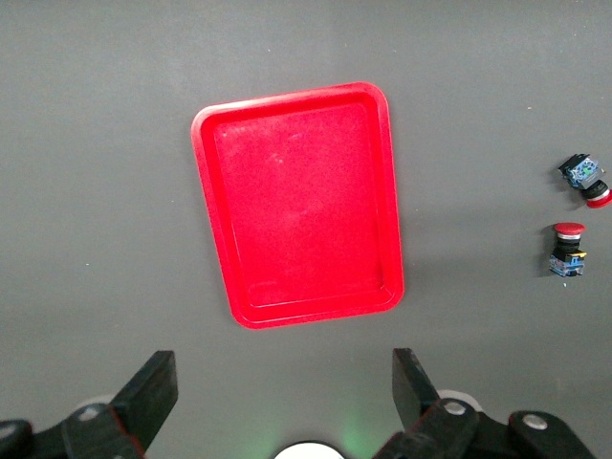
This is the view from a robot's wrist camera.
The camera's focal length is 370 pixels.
How far ahead along the tool axis is the red tray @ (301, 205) from the TCP? Report lengths in centimetres. Reply in plain English.
Answer:
Ignoring sideways offset, the red tray is ahead of the fingertips along the gripper's axis by 39.3 cm.
Are you pointing at the red tray closely enough that the miss is under 3.8 cm? (Y/N)
Answer:
N
